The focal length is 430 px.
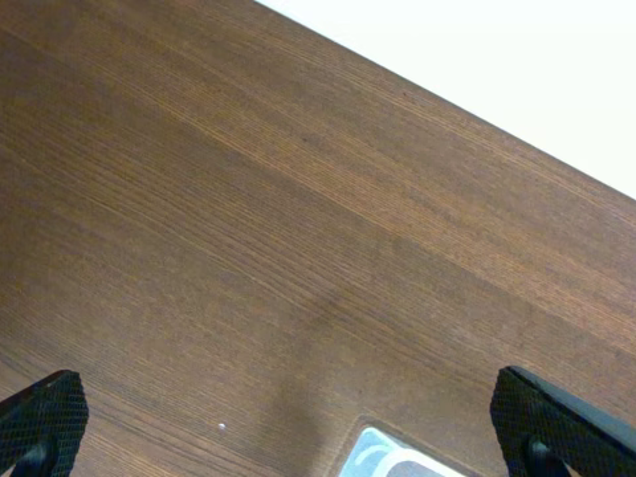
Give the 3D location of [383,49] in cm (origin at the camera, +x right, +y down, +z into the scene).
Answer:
(6.5, -18.8, 43.1)

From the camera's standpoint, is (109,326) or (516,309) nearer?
(109,326)

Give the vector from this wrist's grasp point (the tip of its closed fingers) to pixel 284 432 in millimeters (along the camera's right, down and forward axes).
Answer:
(-24, 140, 288)

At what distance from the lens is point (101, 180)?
392 millimetres

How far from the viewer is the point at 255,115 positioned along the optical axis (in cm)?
42.1

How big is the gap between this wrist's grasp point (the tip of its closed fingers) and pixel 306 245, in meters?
0.32

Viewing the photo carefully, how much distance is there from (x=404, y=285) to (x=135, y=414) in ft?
0.89

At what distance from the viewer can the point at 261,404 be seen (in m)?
0.38

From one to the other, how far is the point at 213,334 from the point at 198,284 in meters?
0.05

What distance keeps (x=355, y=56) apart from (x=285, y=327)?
0.926ft

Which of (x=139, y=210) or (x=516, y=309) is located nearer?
(x=139, y=210)

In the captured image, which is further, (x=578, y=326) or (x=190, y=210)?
(x=578, y=326)

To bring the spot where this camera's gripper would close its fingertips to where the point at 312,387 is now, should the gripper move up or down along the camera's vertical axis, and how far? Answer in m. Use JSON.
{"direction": "down", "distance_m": 0.102}

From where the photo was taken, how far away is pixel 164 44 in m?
0.42

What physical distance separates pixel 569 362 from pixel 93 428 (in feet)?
1.47

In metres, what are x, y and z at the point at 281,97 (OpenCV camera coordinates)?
(-0.037, -0.141, 0.427)

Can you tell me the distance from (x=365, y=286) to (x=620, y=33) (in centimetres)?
27.1

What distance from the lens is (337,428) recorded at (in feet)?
1.28

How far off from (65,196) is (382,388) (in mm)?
344

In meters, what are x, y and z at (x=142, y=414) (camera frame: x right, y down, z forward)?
(-0.155, 0.155, 0.368)

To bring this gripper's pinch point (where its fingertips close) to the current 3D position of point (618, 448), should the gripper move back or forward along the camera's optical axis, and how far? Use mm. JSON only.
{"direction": "back", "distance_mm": 31}

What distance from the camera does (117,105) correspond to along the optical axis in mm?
405

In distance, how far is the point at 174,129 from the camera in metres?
0.41

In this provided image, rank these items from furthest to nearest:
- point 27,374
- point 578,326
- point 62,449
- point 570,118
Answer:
1. point 578,326
2. point 570,118
3. point 27,374
4. point 62,449

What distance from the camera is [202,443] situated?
37.2 centimetres

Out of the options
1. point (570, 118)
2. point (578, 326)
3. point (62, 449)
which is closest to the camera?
point (62, 449)

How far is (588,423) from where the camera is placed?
0.07 meters
